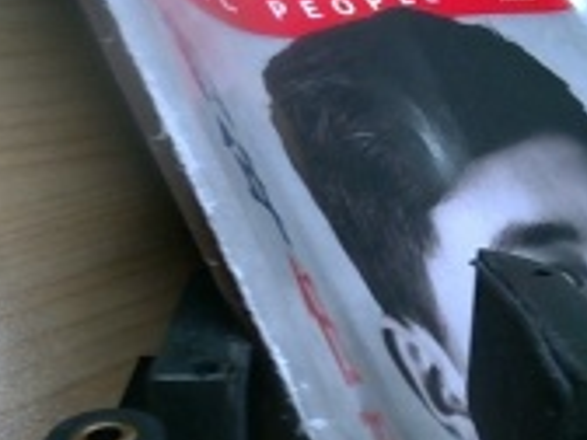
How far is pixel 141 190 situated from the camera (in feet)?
0.453

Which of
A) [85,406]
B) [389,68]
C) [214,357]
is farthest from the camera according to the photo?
[389,68]

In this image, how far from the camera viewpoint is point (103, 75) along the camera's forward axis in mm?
151

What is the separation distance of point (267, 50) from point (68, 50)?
42 mm

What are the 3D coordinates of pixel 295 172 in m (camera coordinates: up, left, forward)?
(0.009, 0.000, 0.143)

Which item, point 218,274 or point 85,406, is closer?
point 218,274

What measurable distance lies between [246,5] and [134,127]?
1.80 inches

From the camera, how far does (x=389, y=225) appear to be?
147 mm

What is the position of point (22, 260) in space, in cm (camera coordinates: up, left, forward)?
(-0.7, 4.3, 12.0)

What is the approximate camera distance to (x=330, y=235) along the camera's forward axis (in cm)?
13.5

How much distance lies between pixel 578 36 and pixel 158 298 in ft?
0.533

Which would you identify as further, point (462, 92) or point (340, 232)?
point (462, 92)

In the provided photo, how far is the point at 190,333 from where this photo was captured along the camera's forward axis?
0.267 feet

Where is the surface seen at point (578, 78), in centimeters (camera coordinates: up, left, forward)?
(3.9, -8.0, 21.5)

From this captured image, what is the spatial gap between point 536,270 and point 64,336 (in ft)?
0.229

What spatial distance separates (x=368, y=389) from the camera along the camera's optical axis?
0.354ft

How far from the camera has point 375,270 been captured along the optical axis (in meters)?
0.134

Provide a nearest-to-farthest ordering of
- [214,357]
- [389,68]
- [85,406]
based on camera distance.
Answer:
[214,357] < [85,406] < [389,68]

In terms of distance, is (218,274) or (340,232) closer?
(218,274)

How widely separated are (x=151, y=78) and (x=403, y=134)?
0.090m

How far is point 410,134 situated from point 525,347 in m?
0.094

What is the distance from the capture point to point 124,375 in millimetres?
115

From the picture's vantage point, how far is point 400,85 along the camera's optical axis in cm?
17.9
